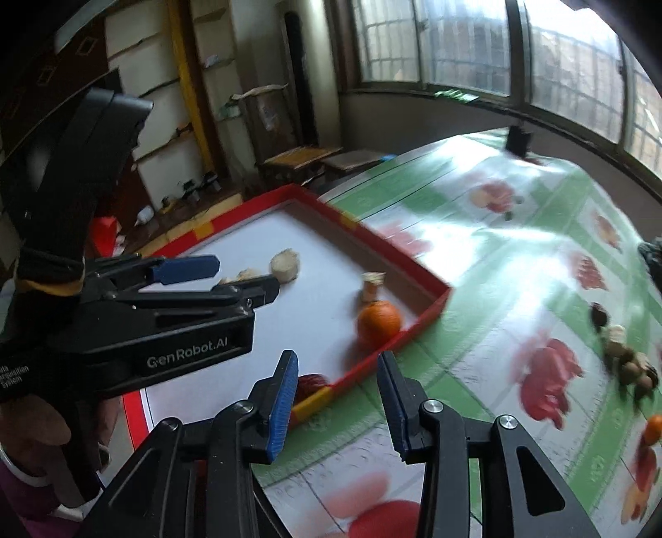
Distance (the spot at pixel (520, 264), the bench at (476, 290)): 3.4 in
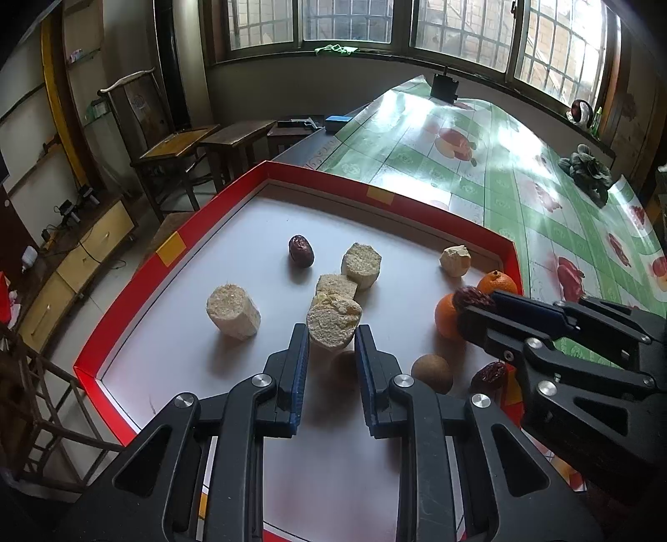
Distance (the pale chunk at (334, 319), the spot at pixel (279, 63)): 66.9 in
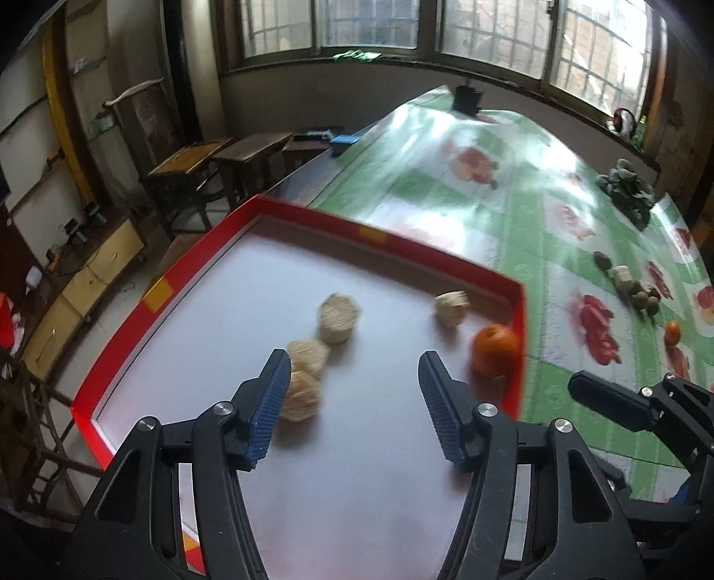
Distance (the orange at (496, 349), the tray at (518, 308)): 2.3 in
